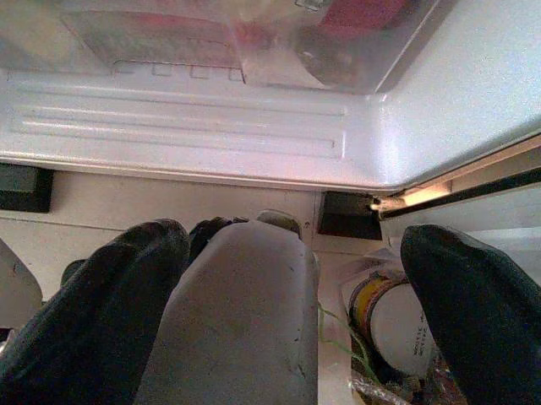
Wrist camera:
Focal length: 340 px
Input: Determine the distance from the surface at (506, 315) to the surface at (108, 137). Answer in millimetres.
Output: around 440 mm
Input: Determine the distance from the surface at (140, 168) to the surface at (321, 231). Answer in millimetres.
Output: around 263 mm
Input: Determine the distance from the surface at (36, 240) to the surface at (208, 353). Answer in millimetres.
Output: around 574 mm
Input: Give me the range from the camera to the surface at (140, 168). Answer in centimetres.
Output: around 41.7 cm
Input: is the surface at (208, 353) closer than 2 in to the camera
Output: no
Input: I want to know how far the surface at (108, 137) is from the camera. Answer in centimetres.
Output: around 41.9 cm
